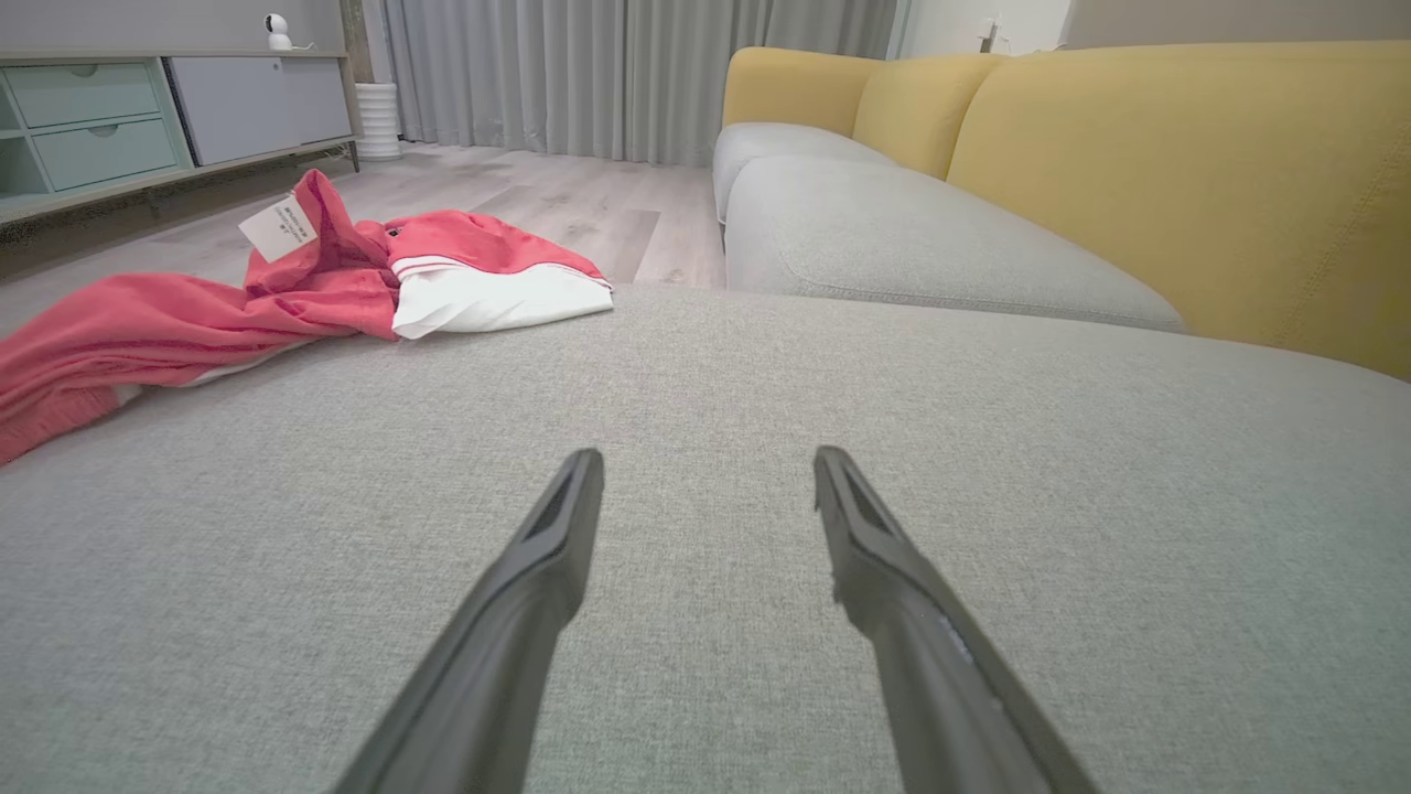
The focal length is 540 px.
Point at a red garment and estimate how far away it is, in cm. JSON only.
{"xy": [149, 329], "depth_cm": 25.2}
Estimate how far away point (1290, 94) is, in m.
0.600
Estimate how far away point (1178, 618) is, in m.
0.195
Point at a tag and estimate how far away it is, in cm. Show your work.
Location: (277, 227)
Opposite edges: (254, 243), (306, 216)
Size in the image = √((306 - 254)² + (243 - 216)²) = 59 px
Real size ≈ 3.1 cm
Distance = focal length × real size / size in the image = 540 × 3.1 / 59 = 28.4 cm
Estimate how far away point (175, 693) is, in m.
0.151
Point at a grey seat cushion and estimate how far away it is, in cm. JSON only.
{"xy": [850, 229], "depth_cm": 75.0}
